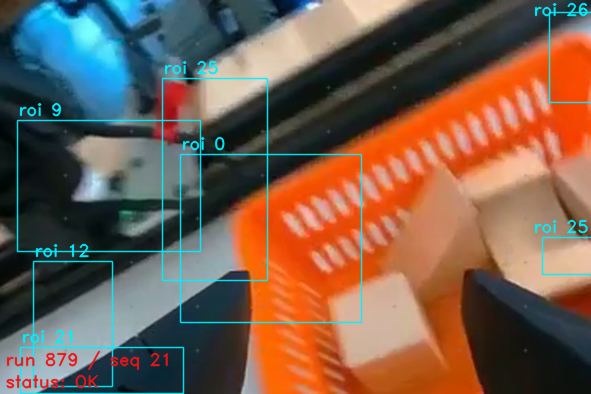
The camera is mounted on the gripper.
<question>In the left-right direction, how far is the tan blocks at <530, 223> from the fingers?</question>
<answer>7.7 cm right</answer>
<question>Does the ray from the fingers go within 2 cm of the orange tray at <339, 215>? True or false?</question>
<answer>false</answer>
